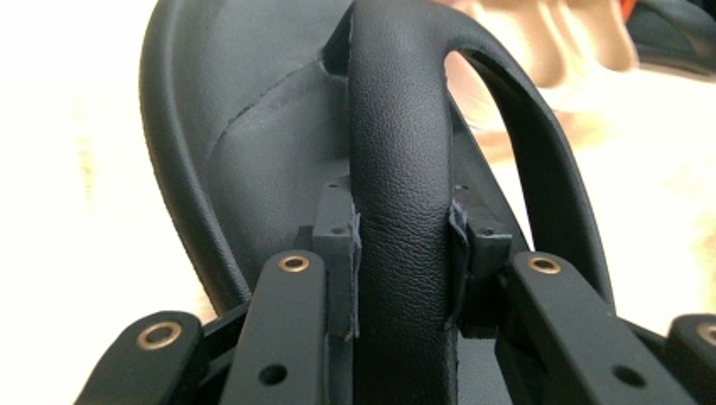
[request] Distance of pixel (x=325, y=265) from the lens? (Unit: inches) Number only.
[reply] 2.9
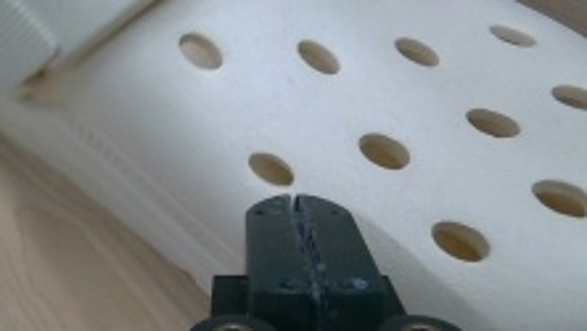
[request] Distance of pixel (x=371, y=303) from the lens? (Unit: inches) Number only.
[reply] 3.0
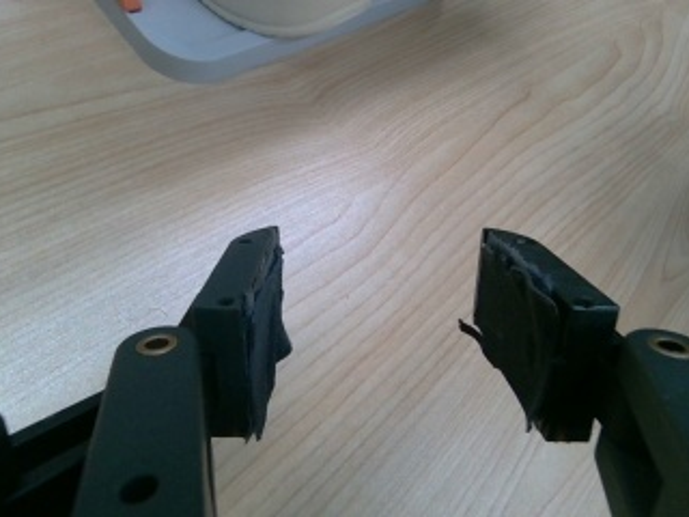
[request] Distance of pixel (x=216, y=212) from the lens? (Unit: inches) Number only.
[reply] 6.7
